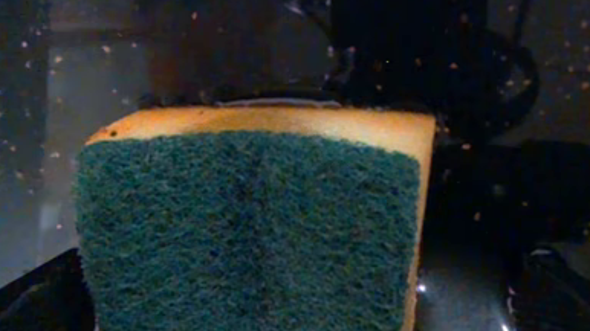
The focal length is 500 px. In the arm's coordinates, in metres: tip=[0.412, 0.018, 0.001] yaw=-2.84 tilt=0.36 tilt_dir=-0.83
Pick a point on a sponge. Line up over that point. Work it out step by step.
Sponge: pixel (248, 247)
Going straight down, the gripper lands at: (299, 278)
Gap right in the image ≈ -0.004 m
Gap up in the image ≈ 0.014 m
Image right, in the arm's axes = (cos(yaw), sin(yaw)) = (cos(-2.84), sin(-2.84)) = (-0.955, -0.297)
Image up, in the arm's axes = (-sin(yaw), cos(yaw)) = (0.297, -0.955)
Move = gap right × image right + gap up × image up = -0.004 × (-0.955, -0.297) + 0.014 × (0.297, -0.955) = (0.008, -0.012) m
Goal = tip + move = (0.412, 0.018) + (0.008, -0.012) = (0.420, 0.006) m
Distance to move = √(0.008² + (-0.012)²) = 0.014 m
Lined up before moving (within 0.02 m)? 0.014 < 0.02, so yes
